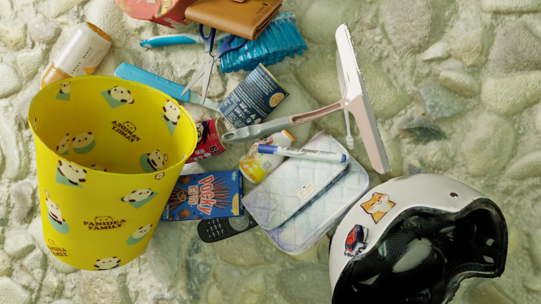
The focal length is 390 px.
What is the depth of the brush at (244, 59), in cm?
70.9
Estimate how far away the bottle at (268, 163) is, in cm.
68.7
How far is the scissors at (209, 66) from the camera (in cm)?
67.4
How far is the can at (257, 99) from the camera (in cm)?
68.2
